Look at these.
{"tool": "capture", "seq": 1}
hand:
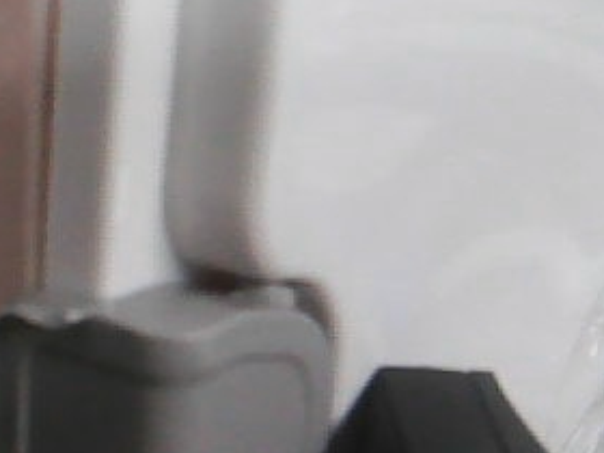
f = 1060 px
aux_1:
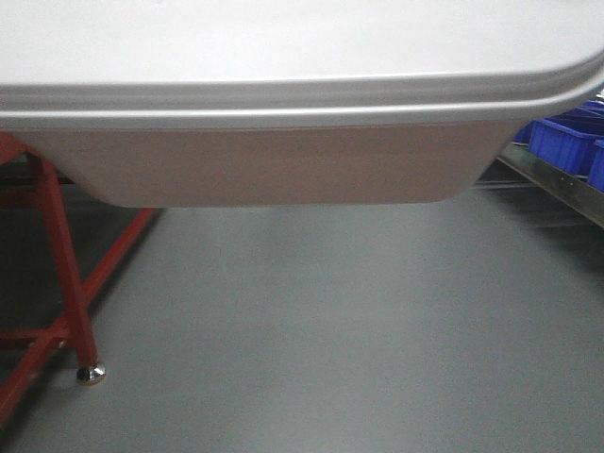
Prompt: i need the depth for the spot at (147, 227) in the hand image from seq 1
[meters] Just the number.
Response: 0.100

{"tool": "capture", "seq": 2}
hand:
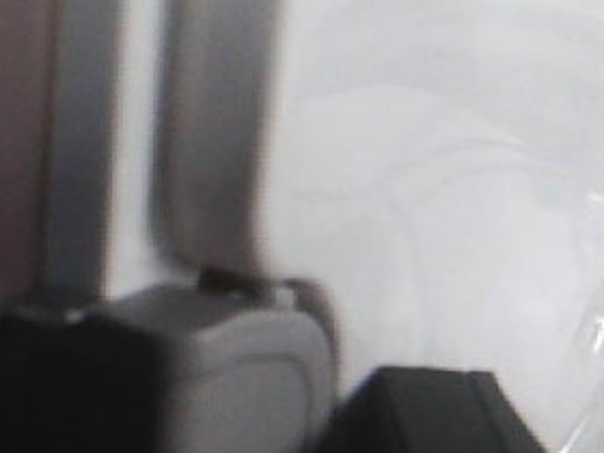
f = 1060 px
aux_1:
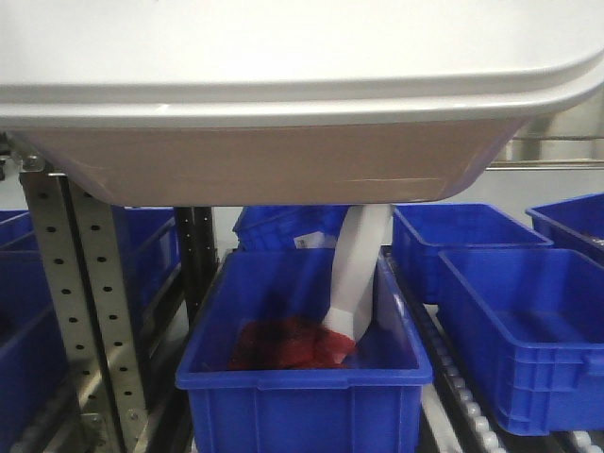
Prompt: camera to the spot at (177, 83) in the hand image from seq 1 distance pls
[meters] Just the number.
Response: 0.097

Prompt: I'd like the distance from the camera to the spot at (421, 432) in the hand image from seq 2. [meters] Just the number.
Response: 0.098

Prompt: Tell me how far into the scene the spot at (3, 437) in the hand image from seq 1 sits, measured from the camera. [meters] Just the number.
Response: 0.091

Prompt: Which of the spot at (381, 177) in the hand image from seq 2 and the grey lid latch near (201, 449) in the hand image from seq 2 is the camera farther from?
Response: spot at (381, 177) in the hand image from seq 2

